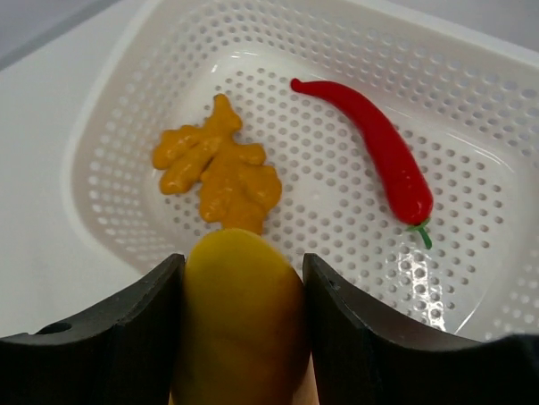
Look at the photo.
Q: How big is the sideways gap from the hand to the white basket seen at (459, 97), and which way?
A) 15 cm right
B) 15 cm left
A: A) 15 cm right
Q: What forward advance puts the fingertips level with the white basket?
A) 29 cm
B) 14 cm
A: B) 14 cm
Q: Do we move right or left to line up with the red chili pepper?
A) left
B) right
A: B) right
